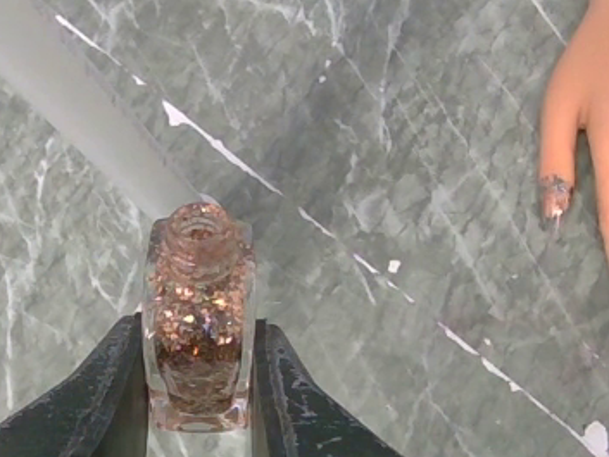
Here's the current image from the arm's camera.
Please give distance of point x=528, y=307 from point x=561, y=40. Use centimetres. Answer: About 15.3 centimetres.
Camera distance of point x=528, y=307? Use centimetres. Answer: About 38.2 centimetres.
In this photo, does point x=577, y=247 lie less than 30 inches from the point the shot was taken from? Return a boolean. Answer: True
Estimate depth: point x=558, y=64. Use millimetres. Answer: About 399 millimetres.
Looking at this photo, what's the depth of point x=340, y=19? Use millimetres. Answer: About 455 millimetres.
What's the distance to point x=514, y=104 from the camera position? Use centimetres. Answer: About 41.9 centimetres.
